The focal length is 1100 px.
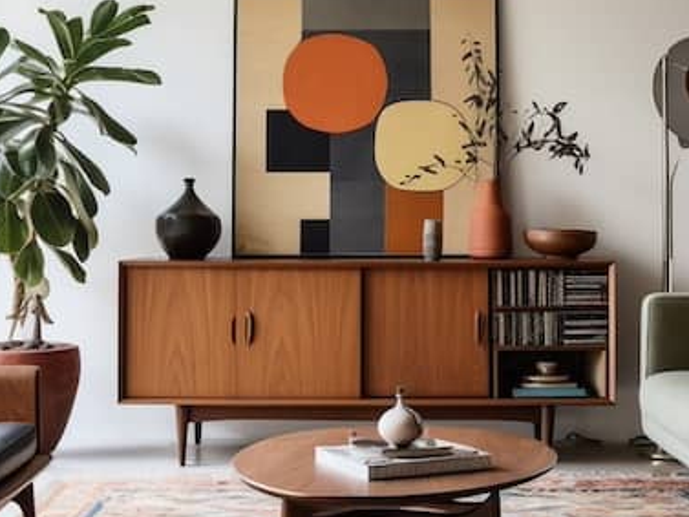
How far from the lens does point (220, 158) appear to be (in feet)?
16.3

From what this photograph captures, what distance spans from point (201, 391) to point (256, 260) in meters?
0.59

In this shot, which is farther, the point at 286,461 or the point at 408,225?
the point at 408,225

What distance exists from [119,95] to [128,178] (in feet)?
1.22

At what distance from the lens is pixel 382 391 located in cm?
450

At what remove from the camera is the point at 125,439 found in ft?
16.3

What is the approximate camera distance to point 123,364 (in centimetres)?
446

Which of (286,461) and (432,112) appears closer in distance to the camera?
(286,461)

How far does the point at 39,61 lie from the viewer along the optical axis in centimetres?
445

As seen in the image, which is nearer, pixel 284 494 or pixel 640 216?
pixel 284 494

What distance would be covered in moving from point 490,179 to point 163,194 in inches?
57.6

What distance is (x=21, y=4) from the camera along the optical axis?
497 cm

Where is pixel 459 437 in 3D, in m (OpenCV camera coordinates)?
(0.32, 0.50, 3.08)

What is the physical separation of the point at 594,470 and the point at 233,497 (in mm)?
1477

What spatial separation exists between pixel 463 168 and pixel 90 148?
66.2 inches

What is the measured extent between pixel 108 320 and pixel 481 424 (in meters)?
1.76

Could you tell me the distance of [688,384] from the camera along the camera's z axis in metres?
3.56

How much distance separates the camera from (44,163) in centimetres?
418

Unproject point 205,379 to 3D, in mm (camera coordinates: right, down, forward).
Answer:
(-568, 493, 4479)

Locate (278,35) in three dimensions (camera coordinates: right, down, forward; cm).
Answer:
(-30, -100, 495)

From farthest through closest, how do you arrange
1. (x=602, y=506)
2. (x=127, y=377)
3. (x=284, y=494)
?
(x=127, y=377) > (x=602, y=506) > (x=284, y=494)

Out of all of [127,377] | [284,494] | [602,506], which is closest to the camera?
[284,494]

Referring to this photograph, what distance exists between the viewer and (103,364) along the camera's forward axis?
4.96 m
